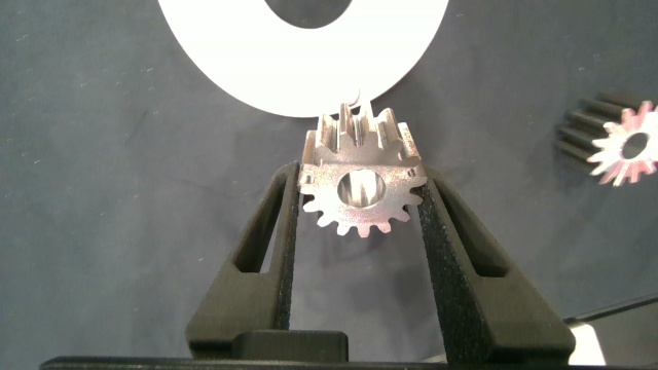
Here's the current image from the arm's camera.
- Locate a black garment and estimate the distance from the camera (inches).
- not found
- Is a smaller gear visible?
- yes
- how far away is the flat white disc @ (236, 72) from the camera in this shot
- 6.6 inches
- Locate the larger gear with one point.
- (629, 144)
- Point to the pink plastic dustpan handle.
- pink plastic dustpan handle not visible
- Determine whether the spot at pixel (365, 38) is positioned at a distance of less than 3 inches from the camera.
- no
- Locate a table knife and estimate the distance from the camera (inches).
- can't see any table knife
